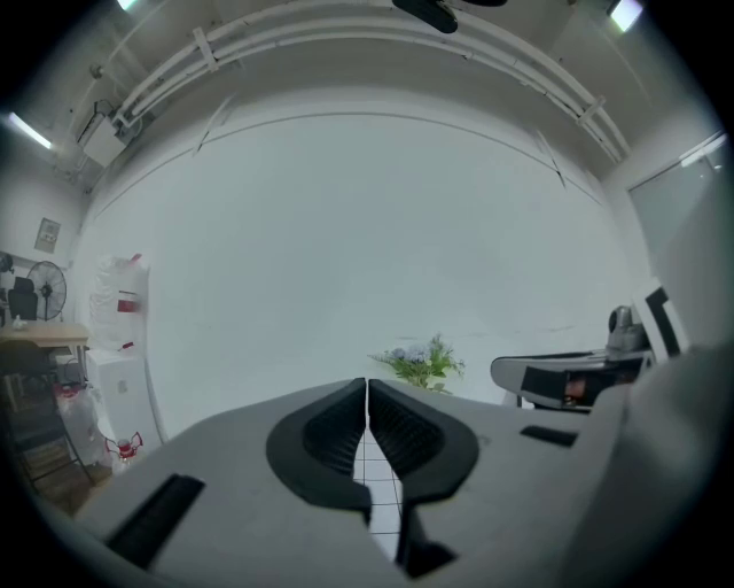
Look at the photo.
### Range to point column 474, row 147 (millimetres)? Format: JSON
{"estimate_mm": 682}

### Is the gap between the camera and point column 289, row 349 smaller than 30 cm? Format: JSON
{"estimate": false}

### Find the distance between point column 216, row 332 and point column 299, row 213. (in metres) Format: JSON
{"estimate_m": 0.565}

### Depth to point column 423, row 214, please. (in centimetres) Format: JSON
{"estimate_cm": 61.2}

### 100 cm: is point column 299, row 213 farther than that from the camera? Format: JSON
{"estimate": false}

